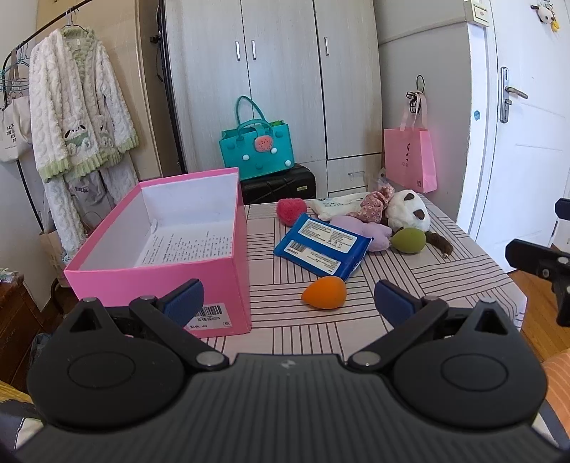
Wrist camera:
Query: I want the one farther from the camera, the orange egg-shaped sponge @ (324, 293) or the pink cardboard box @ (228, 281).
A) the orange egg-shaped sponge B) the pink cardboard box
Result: A)
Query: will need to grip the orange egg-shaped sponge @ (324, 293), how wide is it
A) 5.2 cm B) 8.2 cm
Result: A)
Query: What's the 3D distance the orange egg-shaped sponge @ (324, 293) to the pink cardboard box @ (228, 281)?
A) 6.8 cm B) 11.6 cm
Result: B)
